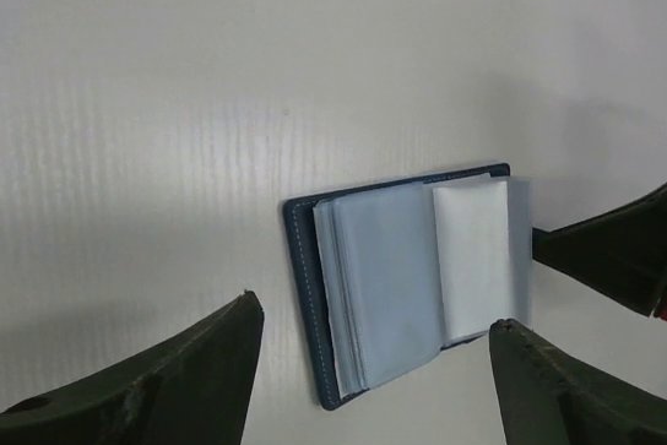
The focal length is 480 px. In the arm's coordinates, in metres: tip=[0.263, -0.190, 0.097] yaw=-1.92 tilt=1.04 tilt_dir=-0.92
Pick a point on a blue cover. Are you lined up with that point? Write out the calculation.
Blue cover: at (298, 209)
Spot straight below the gripper: (256, 304)
Error right in the image ≈ 0.018 m
Error up in the image ≈ 0.042 m
Image right, in the arm's axes = (cos(yaw), sin(yaw)) = (cos(-1.92), sin(-1.92)) = (-0.342, -0.940)
Image up, in the arm's axes = (-sin(yaw), cos(yaw)) = (0.940, -0.342)
Move = error right × image right + error up × image up = 0.018 × (-0.342, -0.940) + 0.042 × (0.940, -0.342) = (0.033, -0.031) m
New position = tip + move = (0.263, -0.190) + (0.033, -0.031) = (0.296, -0.221) m
Distance to move = √(0.033² + (-0.031)²) = 0.045 m
Lined up (within 0.02 m)? 0.045 ≥ 0.02, so no
